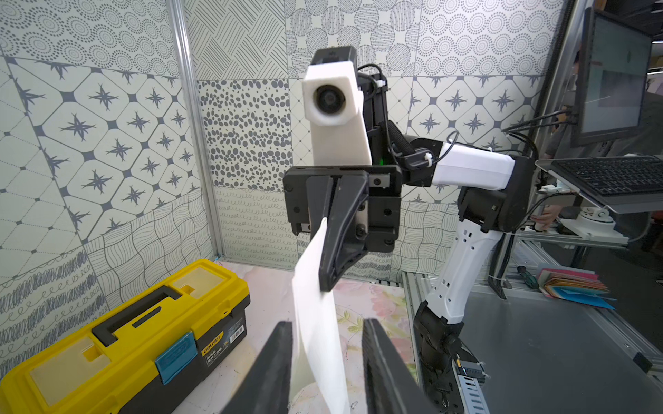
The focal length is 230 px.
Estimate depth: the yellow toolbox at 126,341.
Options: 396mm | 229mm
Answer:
396mm
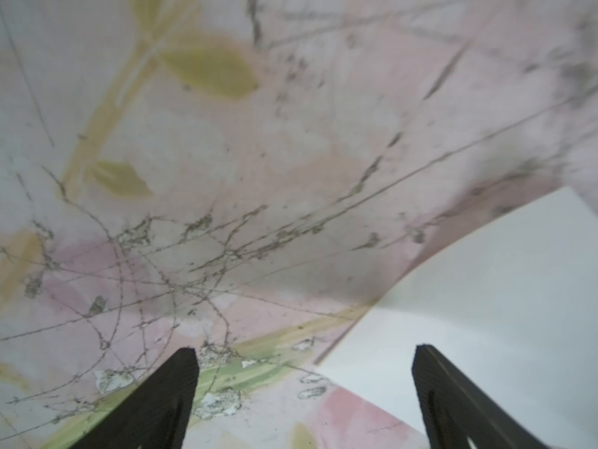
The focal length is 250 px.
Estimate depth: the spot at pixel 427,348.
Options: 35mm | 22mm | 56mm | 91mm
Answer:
91mm
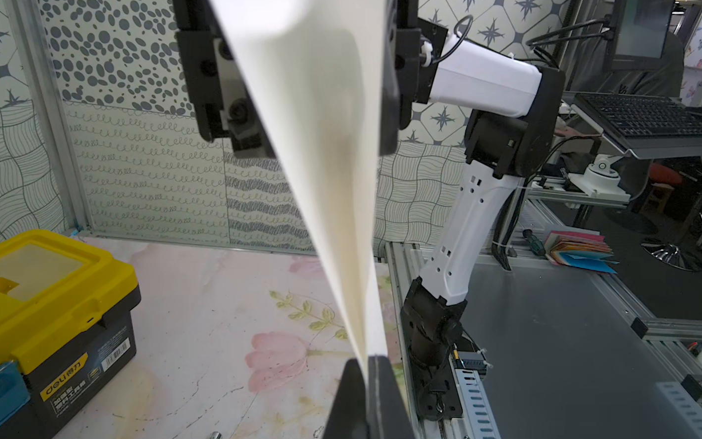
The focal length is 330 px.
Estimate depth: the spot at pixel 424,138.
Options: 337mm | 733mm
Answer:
733mm
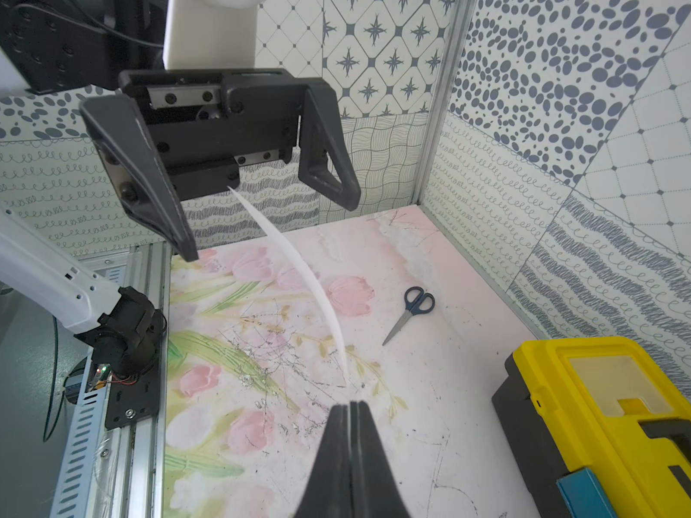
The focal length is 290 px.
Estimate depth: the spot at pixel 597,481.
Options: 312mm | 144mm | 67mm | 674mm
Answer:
312mm
